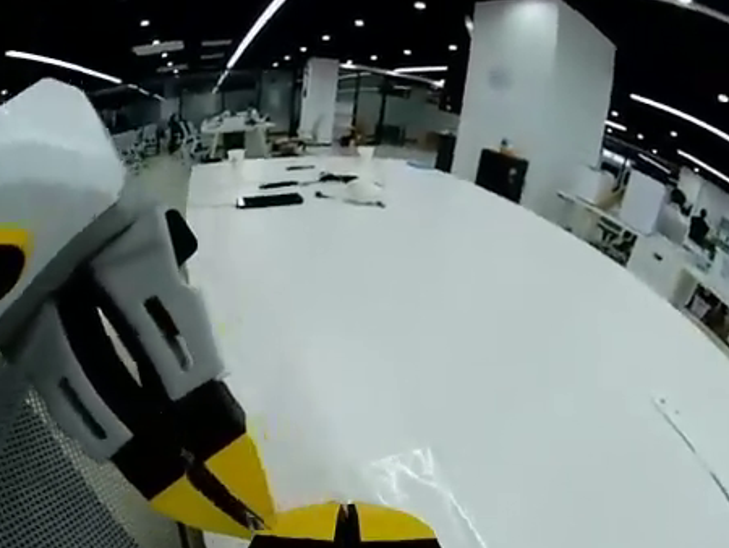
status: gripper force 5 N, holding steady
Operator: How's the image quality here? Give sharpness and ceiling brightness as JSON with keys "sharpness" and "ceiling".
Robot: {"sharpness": "soft", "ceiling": "dark with bright strip lights"}
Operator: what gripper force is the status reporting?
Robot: The gripper force is 5 N.
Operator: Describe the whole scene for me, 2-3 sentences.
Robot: A big white table fills most of the view, with a grey, black and yellow gripper at the lower left. A few dark items and some white cups sit toward the table's far end. Behind it is an open office with desks, a large white pillar and a dark ceiling with strip lights.
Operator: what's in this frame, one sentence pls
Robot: A gripper with yellow-tipped fingers is over a large white table in an open office.
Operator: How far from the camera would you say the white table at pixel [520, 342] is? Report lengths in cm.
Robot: 43.8
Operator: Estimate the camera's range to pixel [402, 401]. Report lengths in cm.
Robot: 31.9
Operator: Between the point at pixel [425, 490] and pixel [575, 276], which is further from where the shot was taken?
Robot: pixel [575, 276]
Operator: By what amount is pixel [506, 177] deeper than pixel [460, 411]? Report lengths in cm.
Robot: 203.1
